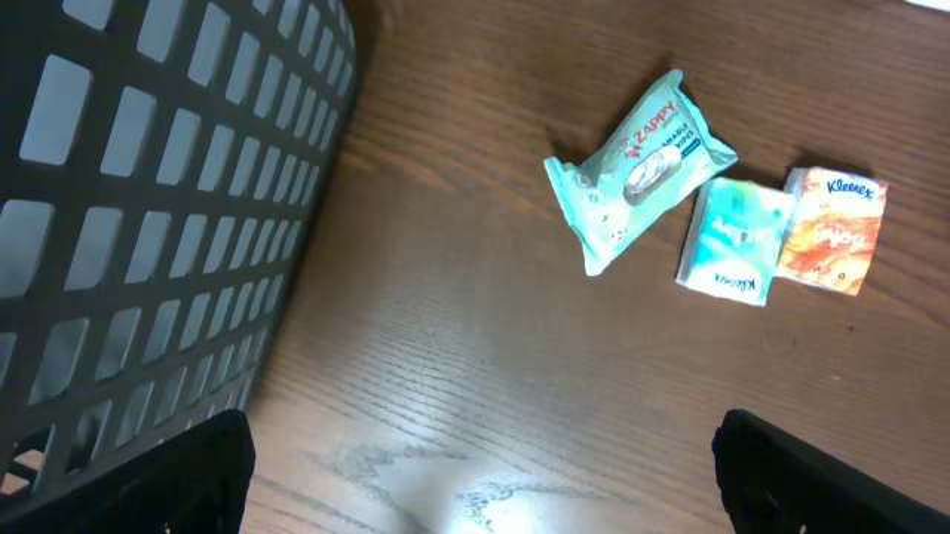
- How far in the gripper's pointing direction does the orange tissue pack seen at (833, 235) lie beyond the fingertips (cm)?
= 20.6
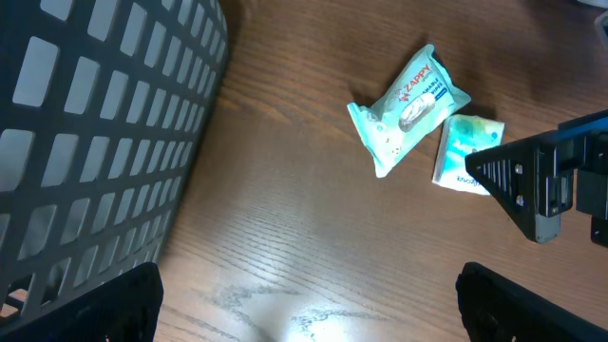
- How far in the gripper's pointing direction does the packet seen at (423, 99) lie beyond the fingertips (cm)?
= 22.8
